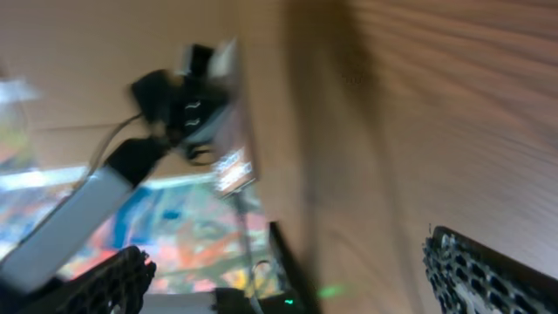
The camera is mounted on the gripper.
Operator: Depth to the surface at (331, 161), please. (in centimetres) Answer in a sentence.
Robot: Looking through the camera, the surface at (331, 161) is about 36.5 cm away.
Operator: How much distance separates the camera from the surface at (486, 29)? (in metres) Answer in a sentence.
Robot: Seen from the camera, the surface at (486, 29) lies at a depth of 0.163 m.
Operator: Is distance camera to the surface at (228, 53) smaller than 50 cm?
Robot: yes
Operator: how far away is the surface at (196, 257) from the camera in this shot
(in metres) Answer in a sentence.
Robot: Relative to the camera, the surface at (196, 257) sits at a depth of 1.128 m.
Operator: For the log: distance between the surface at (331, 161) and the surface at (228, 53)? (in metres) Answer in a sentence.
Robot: As the crow flies, the surface at (331, 161) to the surface at (228, 53) is 0.180 m.
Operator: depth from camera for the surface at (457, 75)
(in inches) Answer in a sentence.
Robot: The z-distance from the camera to the surface at (457, 75) is 7.2 in.
